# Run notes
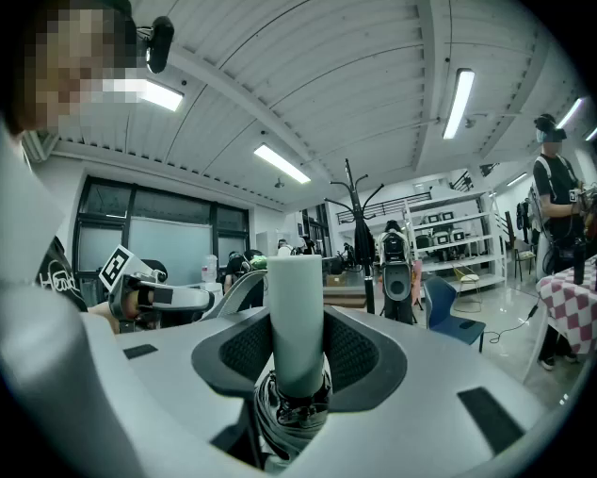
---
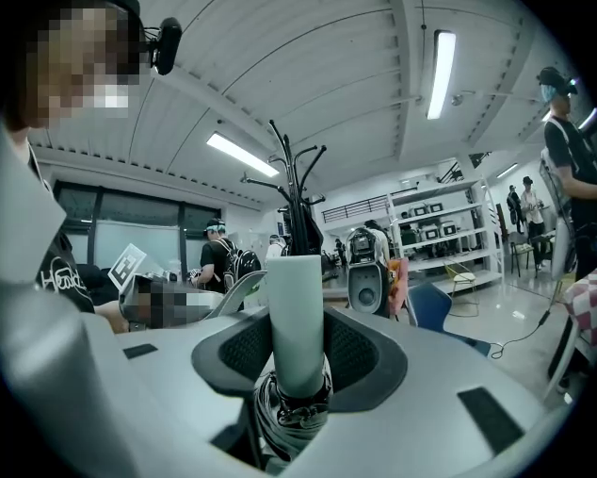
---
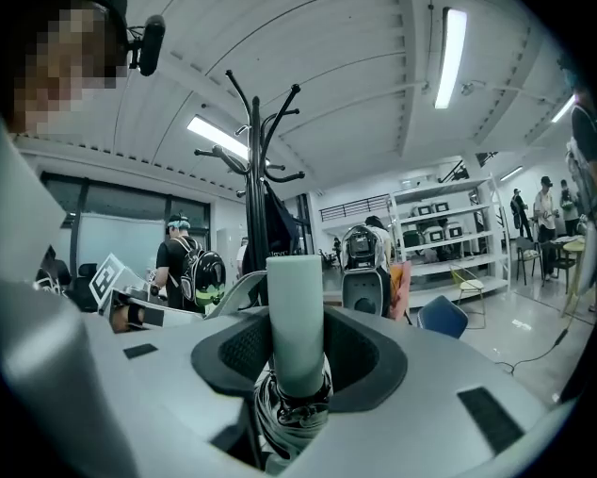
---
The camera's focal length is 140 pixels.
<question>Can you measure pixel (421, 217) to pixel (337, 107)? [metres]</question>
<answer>1.93</answer>
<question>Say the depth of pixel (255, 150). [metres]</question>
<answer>0.35</answer>
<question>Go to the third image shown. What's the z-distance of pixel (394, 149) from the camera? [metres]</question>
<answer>2.19</answer>
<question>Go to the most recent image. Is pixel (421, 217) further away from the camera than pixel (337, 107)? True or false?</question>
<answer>true</answer>
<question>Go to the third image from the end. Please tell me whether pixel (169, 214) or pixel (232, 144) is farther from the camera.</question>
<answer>pixel (169, 214)</answer>
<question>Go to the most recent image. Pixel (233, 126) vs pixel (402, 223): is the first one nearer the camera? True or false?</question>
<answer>true</answer>
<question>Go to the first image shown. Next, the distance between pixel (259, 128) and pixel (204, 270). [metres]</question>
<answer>2.37</answer>
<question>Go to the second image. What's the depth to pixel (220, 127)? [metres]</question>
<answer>1.44</answer>
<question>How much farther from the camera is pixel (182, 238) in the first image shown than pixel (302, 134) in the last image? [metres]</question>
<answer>0.50</answer>
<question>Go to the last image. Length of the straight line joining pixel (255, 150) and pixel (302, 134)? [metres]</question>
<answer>2.04</answer>
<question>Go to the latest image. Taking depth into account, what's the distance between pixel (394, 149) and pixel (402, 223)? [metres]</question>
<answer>1.59</answer>
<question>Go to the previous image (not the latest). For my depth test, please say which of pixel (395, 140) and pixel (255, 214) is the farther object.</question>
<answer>pixel (255, 214)</answer>
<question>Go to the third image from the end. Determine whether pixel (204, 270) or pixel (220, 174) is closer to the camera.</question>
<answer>pixel (204, 270)</answer>
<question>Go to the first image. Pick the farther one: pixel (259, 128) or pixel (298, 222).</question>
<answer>pixel (298, 222)</answer>
